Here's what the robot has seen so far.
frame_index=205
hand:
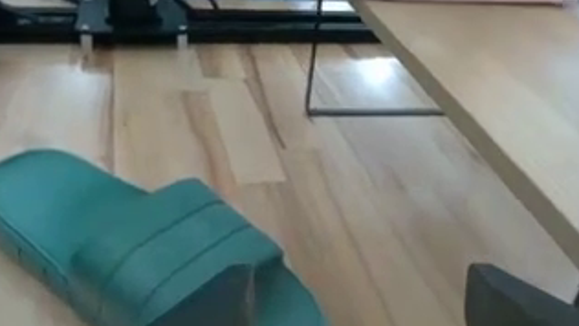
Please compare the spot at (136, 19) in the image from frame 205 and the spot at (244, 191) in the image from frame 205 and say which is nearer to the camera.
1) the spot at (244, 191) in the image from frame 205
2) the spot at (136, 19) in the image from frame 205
1) the spot at (244, 191) in the image from frame 205
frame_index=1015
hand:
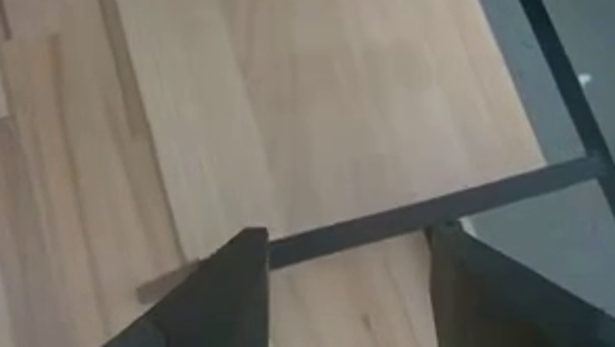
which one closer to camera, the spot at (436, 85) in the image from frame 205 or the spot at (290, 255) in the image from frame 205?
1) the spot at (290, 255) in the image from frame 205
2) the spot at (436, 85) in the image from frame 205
2) the spot at (436, 85) in the image from frame 205
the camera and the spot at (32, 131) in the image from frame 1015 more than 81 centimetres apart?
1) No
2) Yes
1) No
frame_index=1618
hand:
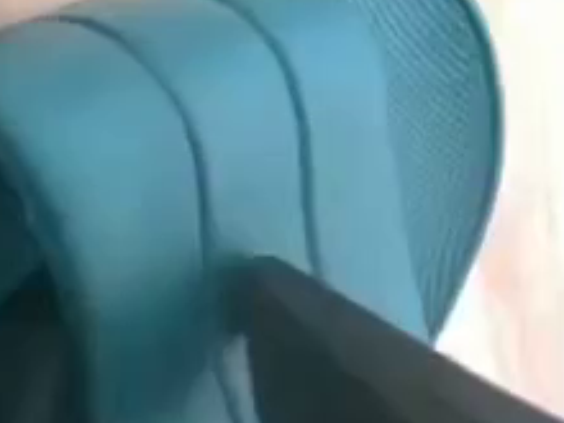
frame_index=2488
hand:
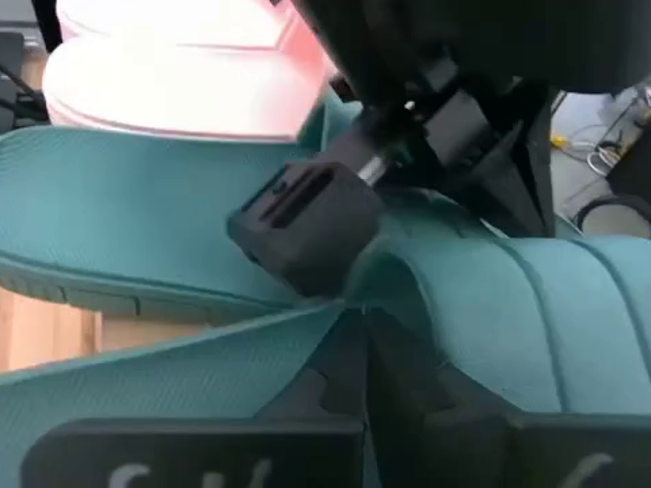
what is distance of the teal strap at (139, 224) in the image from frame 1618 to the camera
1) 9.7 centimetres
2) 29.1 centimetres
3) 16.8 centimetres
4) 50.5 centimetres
1) 9.7 centimetres
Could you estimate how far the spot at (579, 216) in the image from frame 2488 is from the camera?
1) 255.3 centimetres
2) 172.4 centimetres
2) 172.4 centimetres
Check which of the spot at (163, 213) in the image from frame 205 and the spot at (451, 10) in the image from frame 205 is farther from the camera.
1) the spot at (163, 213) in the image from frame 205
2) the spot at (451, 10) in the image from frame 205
2) the spot at (451, 10) in the image from frame 205
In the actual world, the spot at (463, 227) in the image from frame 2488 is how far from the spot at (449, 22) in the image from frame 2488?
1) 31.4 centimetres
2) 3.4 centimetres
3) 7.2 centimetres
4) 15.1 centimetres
3) 7.2 centimetres
